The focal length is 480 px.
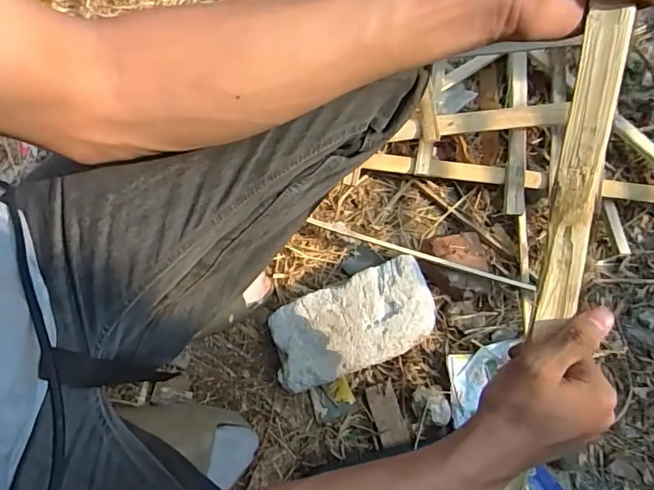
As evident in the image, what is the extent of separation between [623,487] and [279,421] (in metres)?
0.429

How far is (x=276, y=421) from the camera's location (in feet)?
1.938

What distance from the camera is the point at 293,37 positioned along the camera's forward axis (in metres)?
0.269

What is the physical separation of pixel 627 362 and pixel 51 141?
67.2 centimetres

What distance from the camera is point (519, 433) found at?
31.8cm

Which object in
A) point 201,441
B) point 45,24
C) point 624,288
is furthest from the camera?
point 624,288

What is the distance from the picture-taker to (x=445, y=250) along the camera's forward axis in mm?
610

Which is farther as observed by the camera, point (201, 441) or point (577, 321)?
point (201, 441)

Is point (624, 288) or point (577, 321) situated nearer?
point (577, 321)

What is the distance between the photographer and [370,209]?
648 mm

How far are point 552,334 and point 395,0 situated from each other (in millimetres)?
240

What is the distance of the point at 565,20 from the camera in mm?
283

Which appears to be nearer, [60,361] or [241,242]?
[60,361]

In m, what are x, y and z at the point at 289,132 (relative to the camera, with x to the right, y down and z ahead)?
(-0.027, -0.079, 0.334)

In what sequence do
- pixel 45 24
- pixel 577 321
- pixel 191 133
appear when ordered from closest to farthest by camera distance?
pixel 45 24, pixel 191 133, pixel 577 321

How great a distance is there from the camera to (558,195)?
0.317 meters

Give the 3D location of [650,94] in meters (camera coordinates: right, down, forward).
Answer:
(0.454, -0.212, 0.669)

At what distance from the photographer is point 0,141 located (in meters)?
0.605

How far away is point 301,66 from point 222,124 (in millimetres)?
58

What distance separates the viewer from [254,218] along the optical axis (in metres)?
0.400

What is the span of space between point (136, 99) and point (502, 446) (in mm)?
314

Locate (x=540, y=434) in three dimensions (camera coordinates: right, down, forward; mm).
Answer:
(144, 128, 321)

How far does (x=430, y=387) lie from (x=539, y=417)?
286 millimetres
